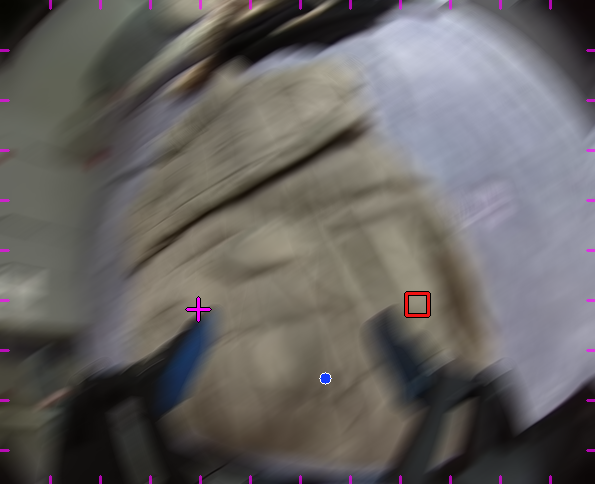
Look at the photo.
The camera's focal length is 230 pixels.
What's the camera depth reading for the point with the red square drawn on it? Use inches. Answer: 6.0 in.
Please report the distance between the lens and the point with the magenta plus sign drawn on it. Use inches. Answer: 10.2 in.
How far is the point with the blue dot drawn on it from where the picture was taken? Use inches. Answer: 6.4 in.
